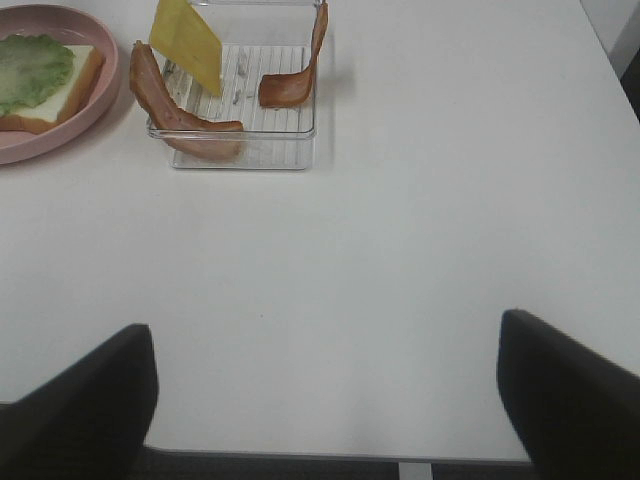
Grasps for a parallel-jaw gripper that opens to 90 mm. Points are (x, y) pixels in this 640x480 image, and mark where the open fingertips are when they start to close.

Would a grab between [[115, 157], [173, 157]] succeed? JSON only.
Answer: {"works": false, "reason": "misses"}

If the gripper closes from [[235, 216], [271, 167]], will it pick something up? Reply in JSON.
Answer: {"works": false, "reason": "finger_hits_object"}

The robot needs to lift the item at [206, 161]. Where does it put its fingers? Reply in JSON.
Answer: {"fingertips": [[123, 93], [210, 93]]}

